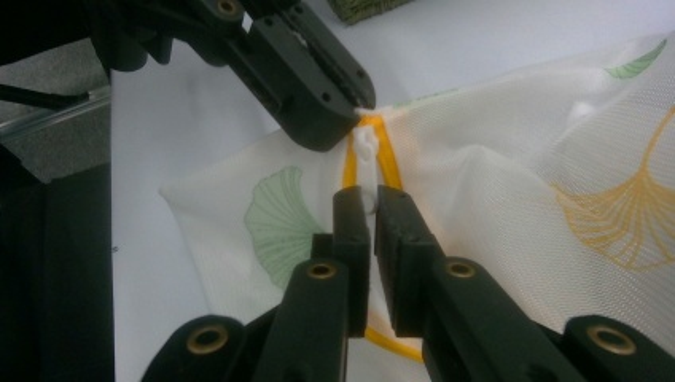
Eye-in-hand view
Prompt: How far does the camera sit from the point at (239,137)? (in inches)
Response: I'd say 7.8 inches.

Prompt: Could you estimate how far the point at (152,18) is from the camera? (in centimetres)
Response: 12.7 centimetres from the camera.

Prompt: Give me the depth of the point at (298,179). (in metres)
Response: 0.173 metres from the camera.

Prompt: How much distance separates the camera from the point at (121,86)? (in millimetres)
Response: Its depth is about 236 millimetres.

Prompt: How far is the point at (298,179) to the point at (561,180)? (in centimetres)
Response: Straight line: 12.2 centimetres.

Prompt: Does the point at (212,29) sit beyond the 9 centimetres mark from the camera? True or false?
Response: true

